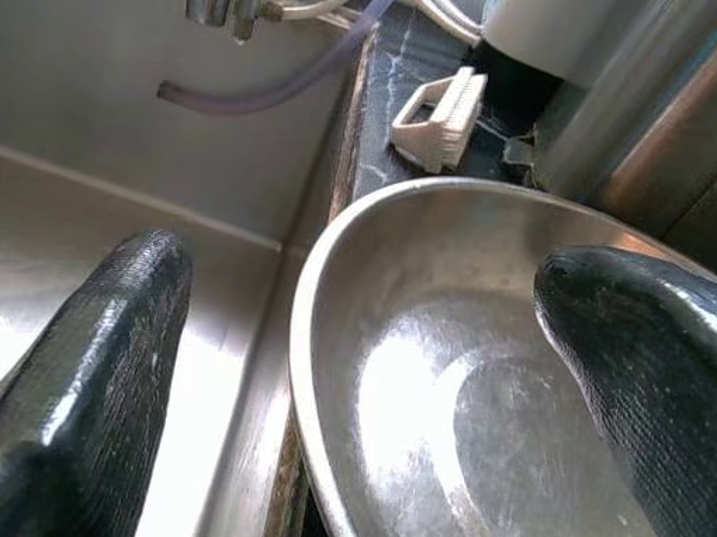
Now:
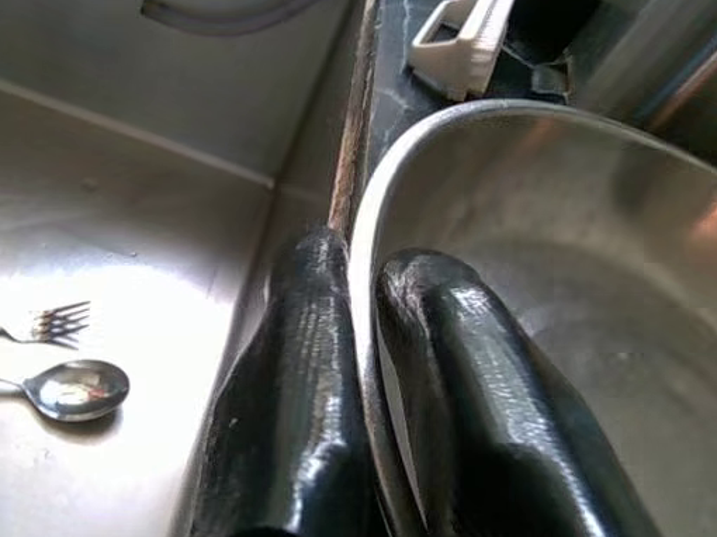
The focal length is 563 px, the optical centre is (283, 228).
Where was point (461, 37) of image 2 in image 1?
[433, 119]
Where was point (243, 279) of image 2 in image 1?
[253, 336]
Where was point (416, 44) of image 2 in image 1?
[396, 124]
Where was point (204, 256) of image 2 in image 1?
[215, 317]
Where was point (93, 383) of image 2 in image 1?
hidden
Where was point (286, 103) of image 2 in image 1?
[290, 173]
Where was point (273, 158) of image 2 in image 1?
[280, 223]
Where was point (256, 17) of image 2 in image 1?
[261, 97]
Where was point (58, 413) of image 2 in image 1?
hidden
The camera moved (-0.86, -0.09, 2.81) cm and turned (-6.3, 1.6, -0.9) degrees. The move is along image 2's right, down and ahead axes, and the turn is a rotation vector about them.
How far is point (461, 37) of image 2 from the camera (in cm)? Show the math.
Match in image 1: (433, 119)
Lens distortion: small
Without the rotation = (433, 119) rotated by (6.3, -1.6, 0.9) degrees = (422, 56)
Parallax in x = 422 - 461 = -39 px
Pixels from centre = 422 - 283 = 139 px
Depth = (focal length * move right - pixels from centre * move ahead) / parallax = (563 * (-0.86) - 139 * 2.81) / (-39) = (-484.18 - 390.59) / (-39) = -874.77 / (-39) = 22.4 cm
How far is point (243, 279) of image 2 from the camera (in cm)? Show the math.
Match in image 1: (253, 336)
Lens distortion: small
Without the rotation = (253, 336) rotated by (6.3, -1.6, 0.9) degrees = (237, 272)
Parallax in y = 272 - 279 = -7 px, too small to triangulate
Depth: about 43.9 cm
